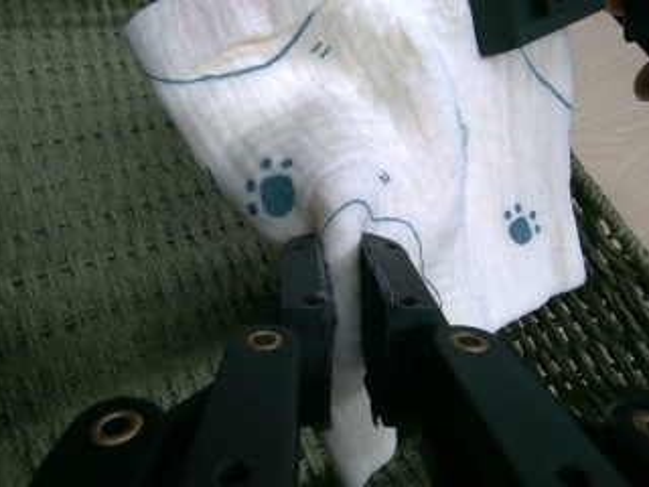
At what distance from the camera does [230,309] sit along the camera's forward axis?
9.31 inches

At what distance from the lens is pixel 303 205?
0.339 ft

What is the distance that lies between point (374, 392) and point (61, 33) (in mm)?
301

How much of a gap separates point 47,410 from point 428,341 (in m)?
0.188

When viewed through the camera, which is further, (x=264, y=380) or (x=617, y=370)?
(x=617, y=370)

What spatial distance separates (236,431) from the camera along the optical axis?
0.052m

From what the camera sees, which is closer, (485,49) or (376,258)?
(376,258)

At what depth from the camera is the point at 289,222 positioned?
0.106 m

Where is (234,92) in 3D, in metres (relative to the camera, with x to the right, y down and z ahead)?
(-0.022, -0.037, 0.107)

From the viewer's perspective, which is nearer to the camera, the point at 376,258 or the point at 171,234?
the point at 376,258

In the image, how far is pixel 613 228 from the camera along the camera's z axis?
0.652 feet

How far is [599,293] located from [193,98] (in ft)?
0.663

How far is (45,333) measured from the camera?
0.198 m

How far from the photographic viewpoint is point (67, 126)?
24.4 centimetres

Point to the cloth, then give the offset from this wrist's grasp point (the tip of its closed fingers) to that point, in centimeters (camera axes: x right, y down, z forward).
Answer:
[398, 143], offset (1.6, -3.4, 0.2)

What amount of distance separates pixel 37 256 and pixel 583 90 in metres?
0.537

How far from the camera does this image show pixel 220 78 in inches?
4.22

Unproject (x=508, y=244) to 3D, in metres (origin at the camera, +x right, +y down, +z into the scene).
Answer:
(0.068, 0.000, 0.168)
